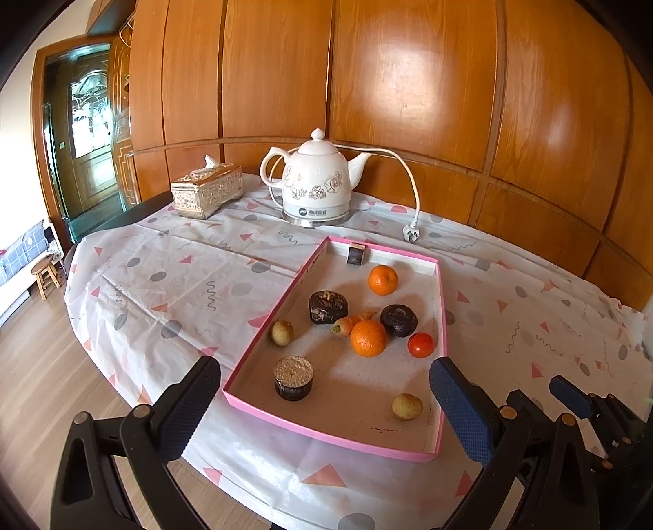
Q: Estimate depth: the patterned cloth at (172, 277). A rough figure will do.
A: ~355 millimeters.
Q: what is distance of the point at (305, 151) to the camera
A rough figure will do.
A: ~445 millimeters.
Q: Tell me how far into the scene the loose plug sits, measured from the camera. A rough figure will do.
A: ~464 millimeters.
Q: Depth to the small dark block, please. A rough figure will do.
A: ~370 millimeters.
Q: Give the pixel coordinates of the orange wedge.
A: I can't tell, because I don't see any orange wedge.
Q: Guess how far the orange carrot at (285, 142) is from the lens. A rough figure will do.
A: I don't see the orange carrot anywhere in the frame.
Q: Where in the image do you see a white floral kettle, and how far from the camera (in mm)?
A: (317, 179), 445 millimeters
